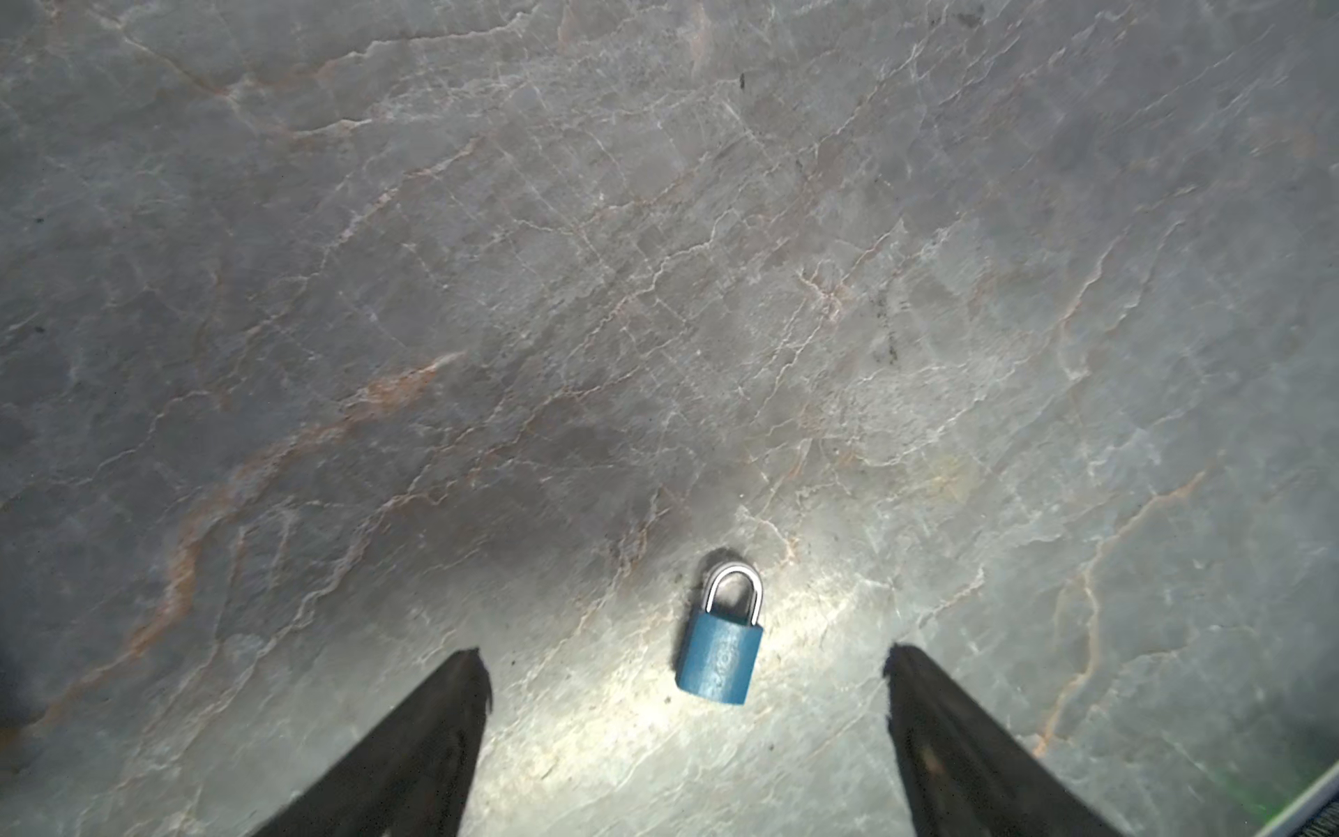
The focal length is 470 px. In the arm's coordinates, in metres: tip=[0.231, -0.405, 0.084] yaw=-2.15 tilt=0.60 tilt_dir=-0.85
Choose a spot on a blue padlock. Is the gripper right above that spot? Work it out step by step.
Blue padlock: pixel (719, 656)
Going straight down, the gripper lands at: (636, 592)
Error right in the image ≈ 0.026 m
Error up in the image ≈ -0.018 m
Image right, in the arm's axes = (cos(yaw), sin(yaw)) = (cos(-2.15), sin(-2.15)) = (-0.547, -0.837)
Image up, in the arm's axes = (-sin(yaw), cos(yaw)) = (0.837, -0.547)
Move = error right × image right + error up × image up = 0.026 × (-0.547, -0.837) + (-0.018) × (0.837, -0.547) = (-0.029, -0.012) m
New position = tip + move = (0.231, -0.405) + (-0.029, -0.012) = (0.202, -0.417) m
Distance to move = √((-0.029)² + (-0.012)²) = 0.031 m
Lined up (within 0.02 m)? 0.031 ≥ 0.02, so no
